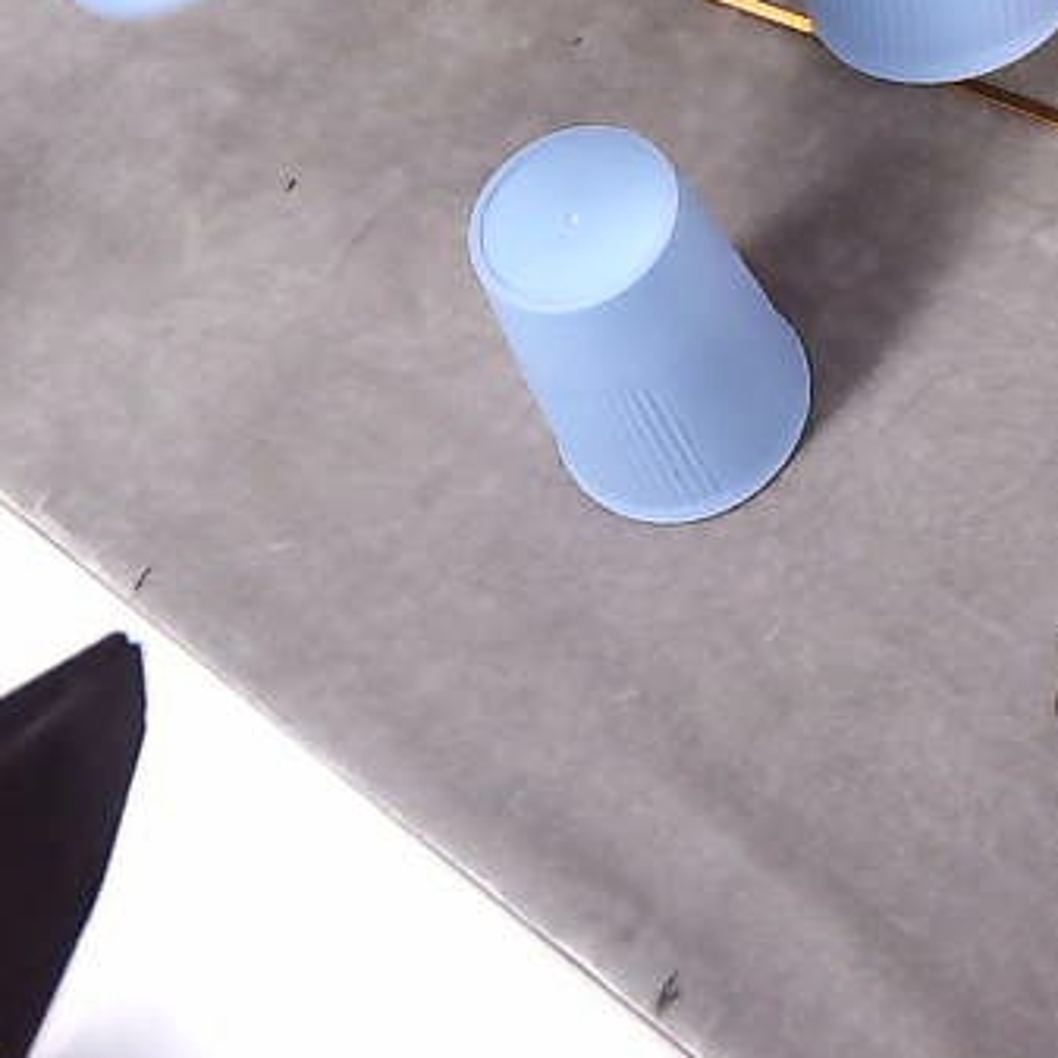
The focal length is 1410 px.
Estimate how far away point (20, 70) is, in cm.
62.3
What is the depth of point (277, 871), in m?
0.411
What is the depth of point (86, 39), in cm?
62.0
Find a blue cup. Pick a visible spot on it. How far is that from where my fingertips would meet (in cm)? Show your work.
Where the fingertips would meet: at (614, 674), depth ≈ 12.3 cm
Blue cup: at (663, 372), depth ≈ 36.8 cm
Forward = object depth − fingertip depth = 36.8 − 12.3 = 24.5 cm
Right of the fingertips ≈ 1.5 cm
Down from the fingertips ≈ -2.0 cm
Distance = √(forward² + right² + down²) = √(24.5² + 1.5² + (-2.0)²) = 24.6 cm
